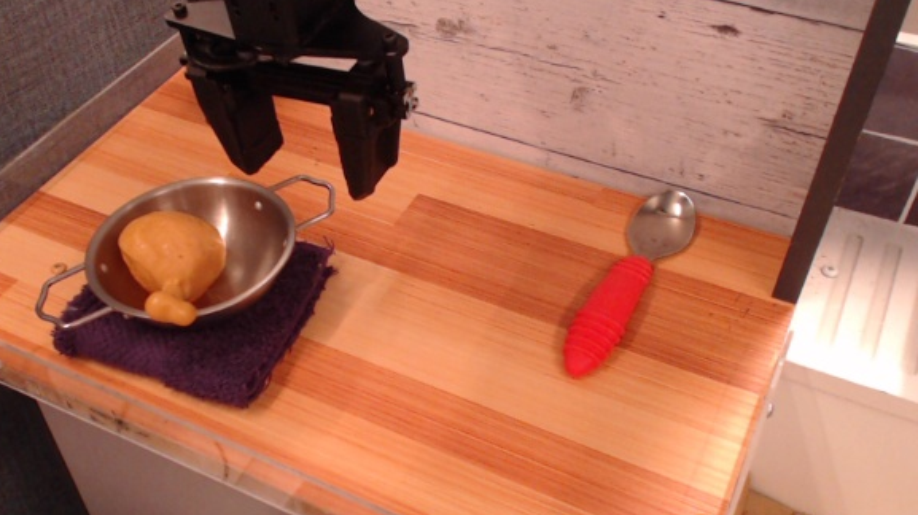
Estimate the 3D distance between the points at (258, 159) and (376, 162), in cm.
6.7
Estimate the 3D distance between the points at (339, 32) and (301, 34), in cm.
1.4
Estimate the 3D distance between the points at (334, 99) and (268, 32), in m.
0.033
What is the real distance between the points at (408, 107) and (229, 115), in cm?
7.8
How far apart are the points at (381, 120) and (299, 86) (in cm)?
3.5
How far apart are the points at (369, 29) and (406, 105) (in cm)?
3.0
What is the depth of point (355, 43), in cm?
33.8
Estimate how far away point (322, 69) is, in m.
0.363
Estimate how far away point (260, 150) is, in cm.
40.6
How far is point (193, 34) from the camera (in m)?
0.376
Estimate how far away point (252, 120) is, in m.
0.395
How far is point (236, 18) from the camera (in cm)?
34.4
